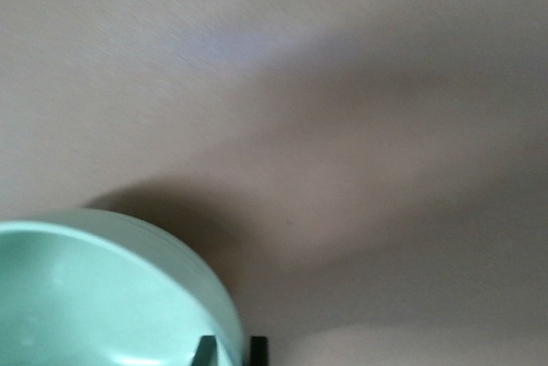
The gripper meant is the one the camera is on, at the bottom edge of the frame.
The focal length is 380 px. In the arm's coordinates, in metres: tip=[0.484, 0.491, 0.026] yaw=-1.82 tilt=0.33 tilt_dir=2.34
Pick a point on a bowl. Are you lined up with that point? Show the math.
Bowl: pixel (73, 318)
Going straight down, the gripper lands at: (249, 315)
Error right in the picture ≈ -0.091 m
Error up in the picture ≈ -0.004 m
Picture right, in the arm's axes = (cos(yaw), sin(yaw)) = (cos(-1.82), sin(-1.82)) = (-0.247, -0.969)
Picture up, in the arm's axes = (-sin(yaw), cos(yaw)) = (0.969, -0.247)
Move = error right × picture right + error up × picture up = -0.091 × (-0.247, -0.969) + (-0.004) × (0.969, -0.247) = (0.019, 0.089) m
New position = tip + move = (0.484, 0.491) + (0.019, 0.089) = (0.503, 0.580) m
Distance to move = √(0.019² + 0.089²) = 0.091 m
Lined up (within 0.02 m)? 0.091 ≥ 0.02, so no
